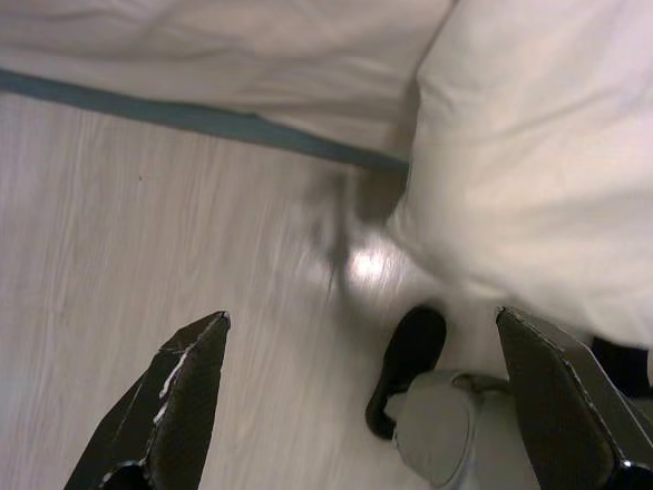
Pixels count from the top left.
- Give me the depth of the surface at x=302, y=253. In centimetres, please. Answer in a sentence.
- The camera is 60.7 centimetres from the surface at x=302, y=253.
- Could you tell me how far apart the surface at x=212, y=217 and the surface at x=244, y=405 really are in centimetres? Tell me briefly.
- Roughly 26.3 centimetres.
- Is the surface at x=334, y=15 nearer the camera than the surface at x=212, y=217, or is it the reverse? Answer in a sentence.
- The surface at x=334, y=15 is closer.
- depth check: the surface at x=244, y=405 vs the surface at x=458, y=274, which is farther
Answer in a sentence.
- The surface at x=244, y=405 is further.
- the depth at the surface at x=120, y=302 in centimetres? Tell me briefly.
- Approximately 60.5 centimetres.
